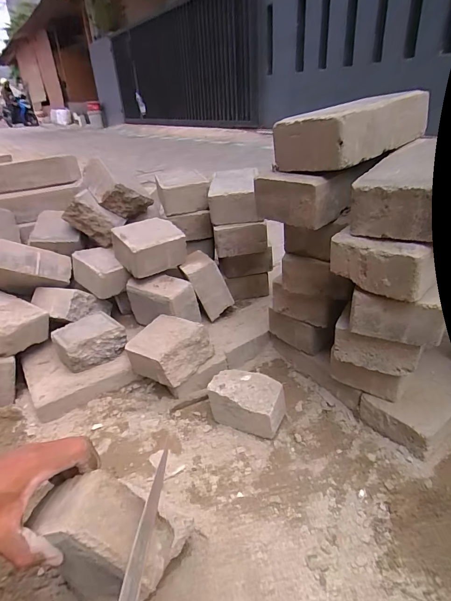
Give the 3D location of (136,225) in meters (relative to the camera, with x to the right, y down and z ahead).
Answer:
(-0.182, -0.153, 0.724)

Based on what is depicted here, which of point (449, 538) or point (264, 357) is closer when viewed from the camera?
point (449, 538)

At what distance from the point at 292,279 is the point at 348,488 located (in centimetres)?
29.8

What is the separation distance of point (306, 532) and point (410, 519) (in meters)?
0.128

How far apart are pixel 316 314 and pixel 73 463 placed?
0.401 metres

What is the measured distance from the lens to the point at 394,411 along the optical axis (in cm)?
50.4

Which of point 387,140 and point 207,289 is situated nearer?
point 387,140

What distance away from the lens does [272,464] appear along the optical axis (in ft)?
1.696

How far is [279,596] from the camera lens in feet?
1.266

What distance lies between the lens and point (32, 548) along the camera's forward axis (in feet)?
0.924

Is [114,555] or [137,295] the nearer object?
[114,555]

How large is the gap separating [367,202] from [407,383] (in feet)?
1.011

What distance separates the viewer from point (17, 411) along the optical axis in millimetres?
626

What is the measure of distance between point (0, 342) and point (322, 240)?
0.556m

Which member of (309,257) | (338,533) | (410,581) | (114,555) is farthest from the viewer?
(309,257)

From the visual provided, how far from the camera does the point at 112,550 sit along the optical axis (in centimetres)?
29.2

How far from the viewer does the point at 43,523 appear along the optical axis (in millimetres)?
305

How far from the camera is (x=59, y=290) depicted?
0.726 meters

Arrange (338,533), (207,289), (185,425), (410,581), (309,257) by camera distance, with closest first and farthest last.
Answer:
(410,581) → (338,533) → (309,257) → (185,425) → (207,289)

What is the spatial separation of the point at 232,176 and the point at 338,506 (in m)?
0.640

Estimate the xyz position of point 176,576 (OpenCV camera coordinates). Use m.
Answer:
(-0.057, 0.319, 0.412)

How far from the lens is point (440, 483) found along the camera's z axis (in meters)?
0.465

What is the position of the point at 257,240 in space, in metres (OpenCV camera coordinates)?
(0.064, -0.119, 0.702)
